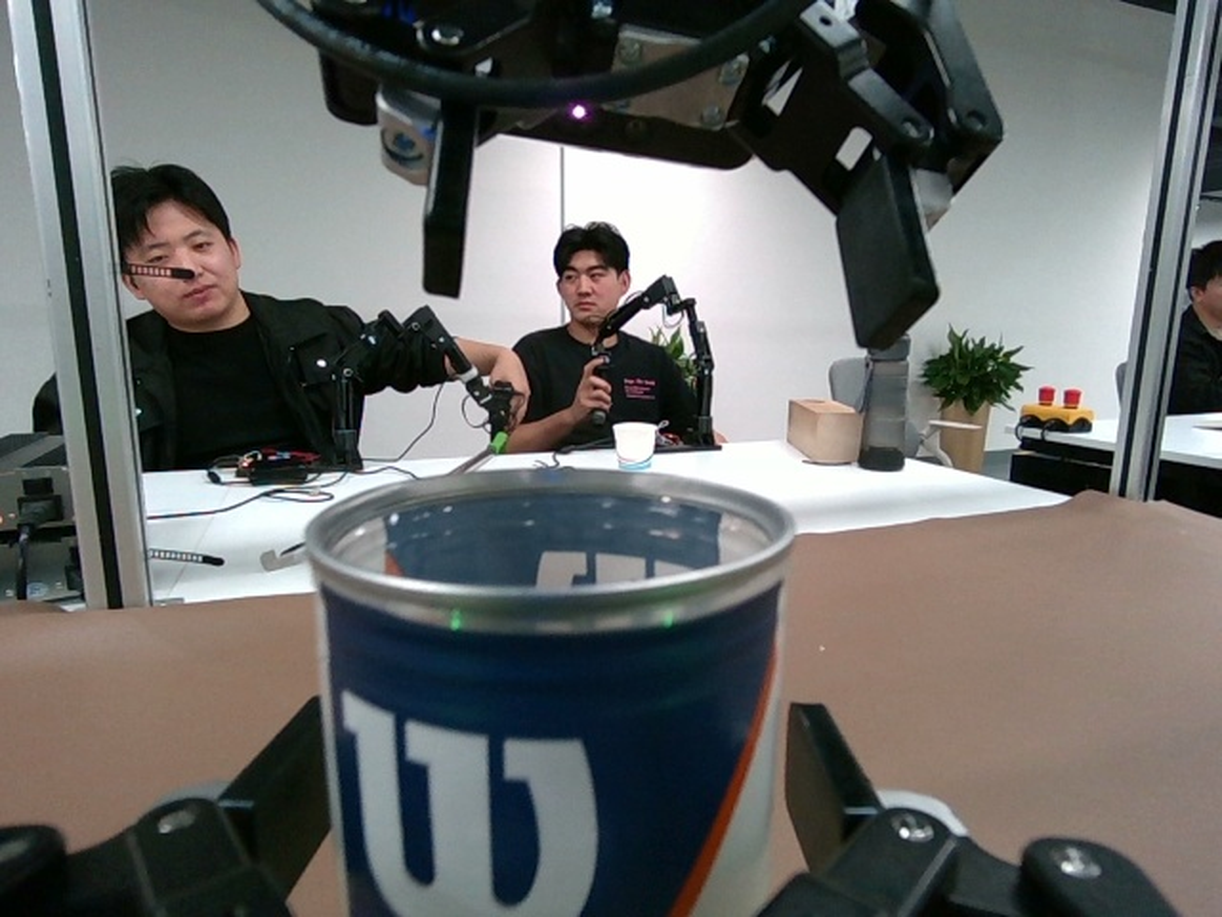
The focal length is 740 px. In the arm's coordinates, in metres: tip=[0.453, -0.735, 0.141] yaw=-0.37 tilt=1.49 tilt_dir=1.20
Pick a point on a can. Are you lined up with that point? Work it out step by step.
Can: at (554, 747)
Going straight down, the gripper lands at: (570, 746)
Offset right in the picture ≈ 0.002 m
Offset up in the picture ≈ -0.072 m
Picture right, in the arm's axes = (cos(yaw), sin(yaw)) = (cos(-0.37), sin(-0.37)) = (0.932, -0.362)
Picture up, in the arm's axes = (-sin(yaw), cos(yaw)) = (0.362, 0.932)
Move = offset right * picture right + offset up * picture up = 0.002 * (0.932, -0.362) + (-0.072) * (0.362, 0.932) = (-0.024, -0.068) m
Target = tip + move = (0.453, -0.735) + (-0.024, -0.068) = (0.429, -0.803) m
Length of the move = sqrt((-0.024)^2 + (-0.068)^2) = 0.072 m
Lined up (within 0.02 m)? 0.072 >= 0.02, so no
